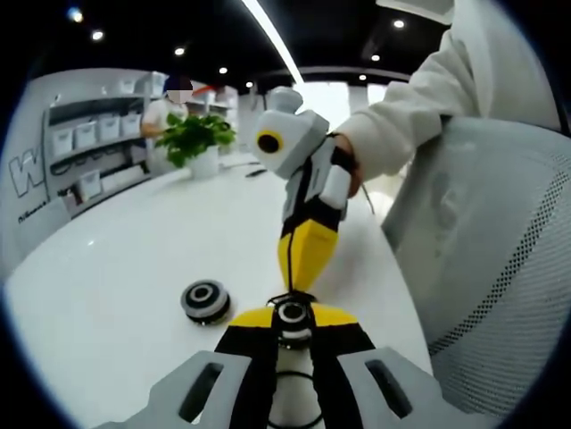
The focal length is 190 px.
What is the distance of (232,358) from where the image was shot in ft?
0.176

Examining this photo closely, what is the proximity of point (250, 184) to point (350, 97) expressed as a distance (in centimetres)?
525.0

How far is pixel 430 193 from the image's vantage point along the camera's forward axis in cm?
20.5

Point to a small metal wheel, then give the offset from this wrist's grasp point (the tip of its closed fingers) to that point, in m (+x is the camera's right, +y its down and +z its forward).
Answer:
(292, 312), offset (-0.002, 0.007, 0.008)

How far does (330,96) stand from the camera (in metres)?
4.350

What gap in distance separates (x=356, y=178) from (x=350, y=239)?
0.083 metres

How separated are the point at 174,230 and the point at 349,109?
5.424 meters

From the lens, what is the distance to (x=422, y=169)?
0.723 feet

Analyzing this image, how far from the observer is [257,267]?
19.9 cm

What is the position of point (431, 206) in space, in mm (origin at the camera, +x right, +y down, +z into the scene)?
(188, -16, 201)

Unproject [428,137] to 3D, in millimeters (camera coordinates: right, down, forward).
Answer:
(192, -113, 193)

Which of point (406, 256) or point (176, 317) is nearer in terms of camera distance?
point (176, 317)

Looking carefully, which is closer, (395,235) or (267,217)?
(395,235)

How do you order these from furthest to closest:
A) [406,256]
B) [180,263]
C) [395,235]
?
[395,235], [406,256], [180,263]

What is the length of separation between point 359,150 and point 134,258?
343mm

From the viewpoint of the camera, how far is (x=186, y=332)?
0.119 m

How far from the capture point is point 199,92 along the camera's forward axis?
2.881 meters

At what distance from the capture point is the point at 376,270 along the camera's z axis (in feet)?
0.591
